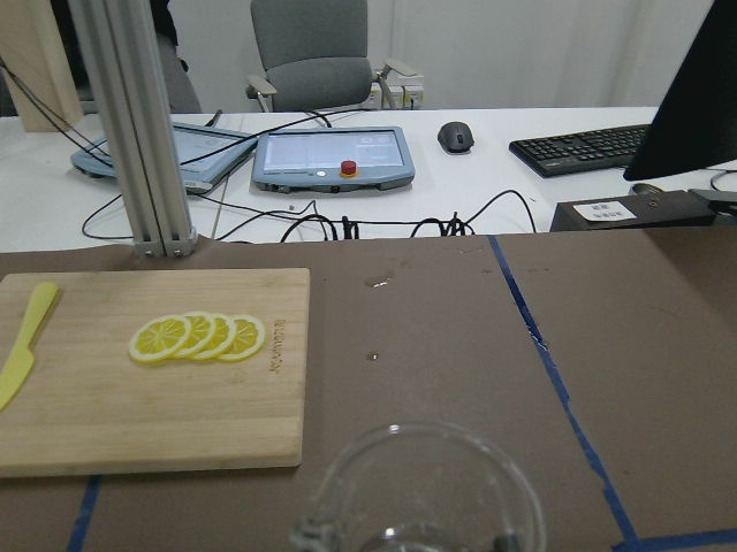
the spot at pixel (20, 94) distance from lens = 110 cm.
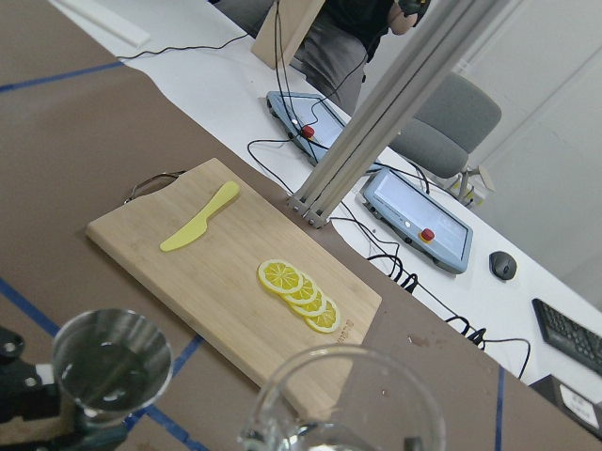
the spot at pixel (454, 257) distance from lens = 102 cm.
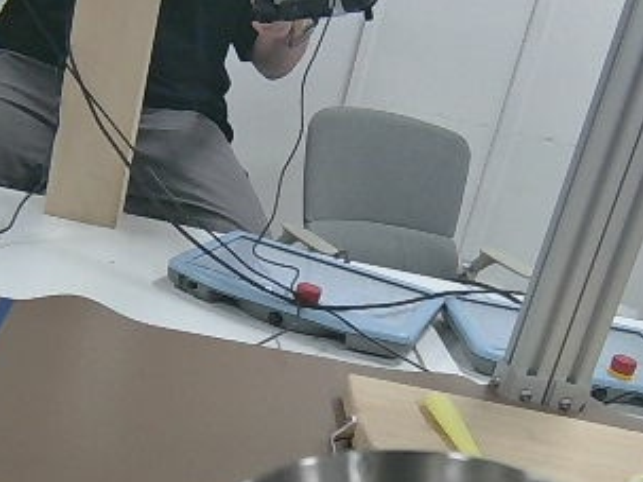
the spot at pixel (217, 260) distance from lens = 110 cm.
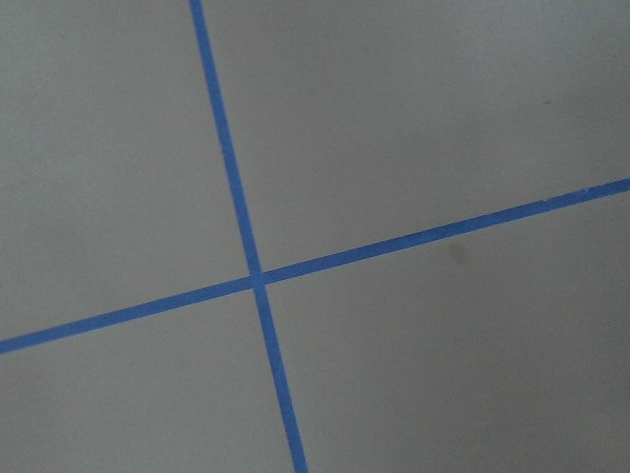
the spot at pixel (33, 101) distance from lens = 41 cm.
